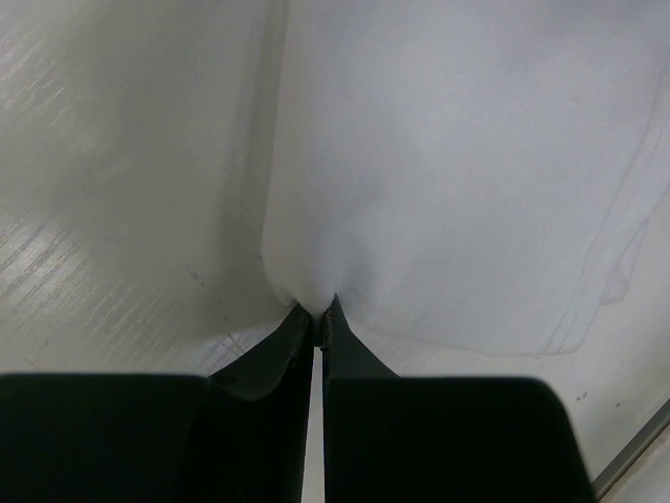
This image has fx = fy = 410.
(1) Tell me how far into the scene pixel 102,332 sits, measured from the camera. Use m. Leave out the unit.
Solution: 0.126
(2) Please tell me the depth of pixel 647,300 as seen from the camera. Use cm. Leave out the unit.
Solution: 22.8
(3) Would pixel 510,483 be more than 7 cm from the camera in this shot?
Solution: No.
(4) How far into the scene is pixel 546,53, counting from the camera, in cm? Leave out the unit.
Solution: 14.7
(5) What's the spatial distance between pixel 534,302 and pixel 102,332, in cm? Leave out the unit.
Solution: 17.6
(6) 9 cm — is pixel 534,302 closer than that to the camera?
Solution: No.
